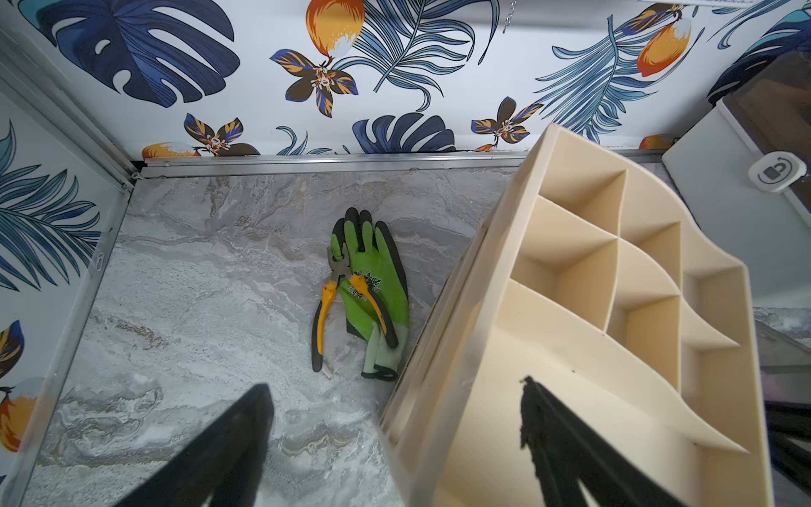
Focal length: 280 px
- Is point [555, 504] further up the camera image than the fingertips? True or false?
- False.
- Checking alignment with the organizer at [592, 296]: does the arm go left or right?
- Right.
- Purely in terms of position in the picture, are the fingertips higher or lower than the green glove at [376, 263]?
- Lower.
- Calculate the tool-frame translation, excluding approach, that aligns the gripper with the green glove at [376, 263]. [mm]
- 34 mm left and 128 mm down.
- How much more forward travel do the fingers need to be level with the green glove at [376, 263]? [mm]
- About 295 mm.
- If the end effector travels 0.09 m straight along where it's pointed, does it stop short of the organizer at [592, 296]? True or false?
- False.
